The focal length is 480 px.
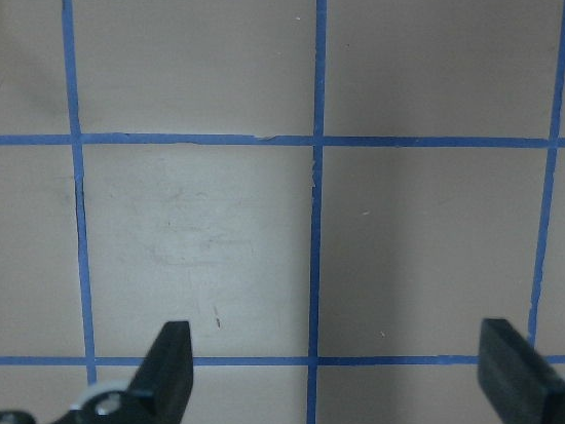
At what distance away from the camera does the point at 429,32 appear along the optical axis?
46.3 centimetres

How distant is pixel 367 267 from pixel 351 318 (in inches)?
2.26

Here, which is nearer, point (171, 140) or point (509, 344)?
point (509, 344)

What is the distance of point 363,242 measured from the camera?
489 millimetres

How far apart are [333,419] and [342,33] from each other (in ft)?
1.320

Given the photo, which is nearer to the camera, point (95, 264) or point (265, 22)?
point (265, 22)

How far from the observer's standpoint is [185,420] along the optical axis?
0.514 m

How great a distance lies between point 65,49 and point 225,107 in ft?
0.529

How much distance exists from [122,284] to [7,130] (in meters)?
0.188

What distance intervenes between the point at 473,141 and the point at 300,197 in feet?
0.600

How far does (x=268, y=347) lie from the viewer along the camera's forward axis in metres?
0.503

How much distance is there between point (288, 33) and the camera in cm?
46.3

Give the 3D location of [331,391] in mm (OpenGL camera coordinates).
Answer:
(53, -194, -510)

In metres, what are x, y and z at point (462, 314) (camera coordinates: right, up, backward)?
(0.191, -0.109, -0.499)

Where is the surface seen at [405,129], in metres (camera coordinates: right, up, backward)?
(0.123, 0.082, -0.475)

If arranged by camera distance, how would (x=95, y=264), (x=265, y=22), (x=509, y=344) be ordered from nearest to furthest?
(x=509, y=344) → (x=265, y=22) → (x=95, y=264)

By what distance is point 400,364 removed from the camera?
507mm

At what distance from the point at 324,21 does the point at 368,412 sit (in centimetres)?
40.9

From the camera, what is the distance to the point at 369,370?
50.7 centimetres

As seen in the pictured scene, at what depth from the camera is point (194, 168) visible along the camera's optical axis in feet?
1.571

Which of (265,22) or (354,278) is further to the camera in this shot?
(354,278)

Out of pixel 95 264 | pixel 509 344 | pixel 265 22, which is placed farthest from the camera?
pixel 95 264

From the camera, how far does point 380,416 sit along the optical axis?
0.514 metres
